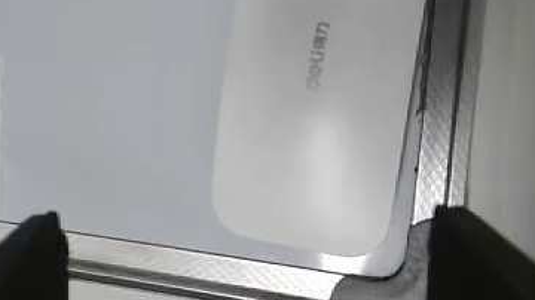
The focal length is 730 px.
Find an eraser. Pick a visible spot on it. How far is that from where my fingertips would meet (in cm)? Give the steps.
Where the fingertips would meet: pixel (243, 259), depth ≈ 12.1 cm
Eraser: pixel (324, 64), depth ≈ 24.5 cm
Ahead = object depth - fingertip depth = 24.5 - 12.1 = 12.4 cm
Right of the fingertips ≈ 2.6 cm
Down from the fingertips ≈ -4.0 cm
Straight-line distance = sqrt(ahead^2 + right^2 + down^2) = sqrt(12.4^2 + 2.6^2 + (-4.0)^2) = 13.3 cm
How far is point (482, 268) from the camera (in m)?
0.097
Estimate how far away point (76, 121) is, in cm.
30.3
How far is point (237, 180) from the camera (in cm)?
25.6
